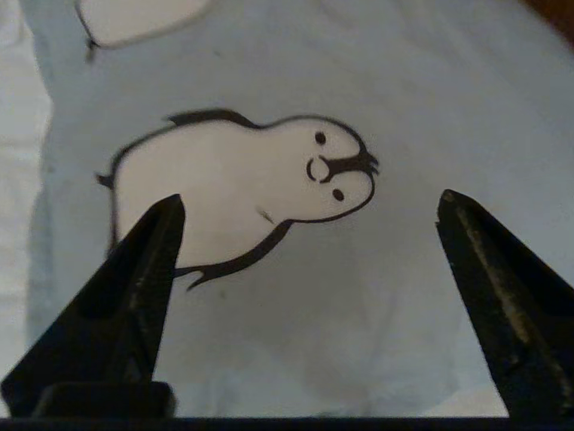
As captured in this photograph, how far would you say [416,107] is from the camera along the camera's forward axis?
0.950ft

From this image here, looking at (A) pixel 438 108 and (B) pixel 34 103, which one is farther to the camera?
(B) pixel 34 103

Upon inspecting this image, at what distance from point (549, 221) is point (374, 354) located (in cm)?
14.7

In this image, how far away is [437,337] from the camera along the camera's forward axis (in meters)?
0.23

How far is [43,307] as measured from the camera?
0.33 m

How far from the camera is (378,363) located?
0.23m

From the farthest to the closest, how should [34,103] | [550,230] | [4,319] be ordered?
[34,103], [4,319], [550,230]

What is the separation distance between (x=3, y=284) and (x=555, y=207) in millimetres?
437

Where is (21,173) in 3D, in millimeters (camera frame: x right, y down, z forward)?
(-261, -41, 374)

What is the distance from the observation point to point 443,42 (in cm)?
30.5

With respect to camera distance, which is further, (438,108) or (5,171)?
(5,171)

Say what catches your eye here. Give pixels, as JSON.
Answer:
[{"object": "penguin pillow", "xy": [390, 287]}]

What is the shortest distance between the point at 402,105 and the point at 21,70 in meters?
0.41

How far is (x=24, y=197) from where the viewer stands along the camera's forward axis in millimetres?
364

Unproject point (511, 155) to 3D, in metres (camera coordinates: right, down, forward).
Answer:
(0.157, -0.041, 0.268)

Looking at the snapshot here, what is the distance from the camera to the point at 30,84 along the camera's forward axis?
41.4 centimetres

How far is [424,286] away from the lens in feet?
0.79

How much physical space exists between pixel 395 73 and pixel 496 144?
0.301 feet
